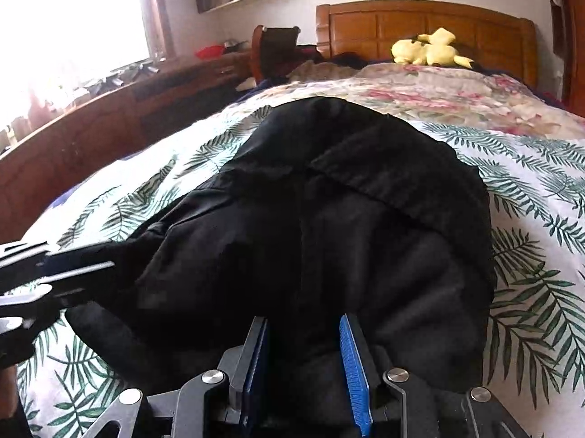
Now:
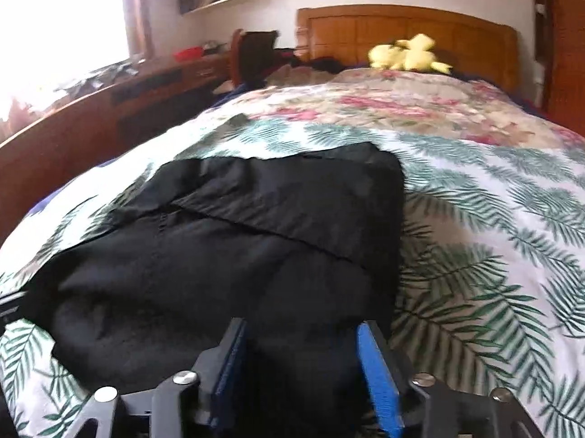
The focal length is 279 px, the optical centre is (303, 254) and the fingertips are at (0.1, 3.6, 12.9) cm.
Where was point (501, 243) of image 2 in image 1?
[537, 229]
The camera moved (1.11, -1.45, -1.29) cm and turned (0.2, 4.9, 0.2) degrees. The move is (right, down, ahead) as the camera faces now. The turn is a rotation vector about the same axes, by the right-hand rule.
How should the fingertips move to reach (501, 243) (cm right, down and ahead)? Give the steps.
Same point in image 1: (537, 229)
Lens distortion: too large to triangulate
Estimated depth ≈ 25.2 cm
Right of the camera ≈ 22.0 cm
Down from the camera ≈ -1.2 cm
Offset = (right, down, depth) - fingertips = (22.0, -1.2, 25.2) - (0.1, 3.6, 12.9) = (21.9, -4.8, 12.3) cm
Would the fingertips close on that exact spot? no
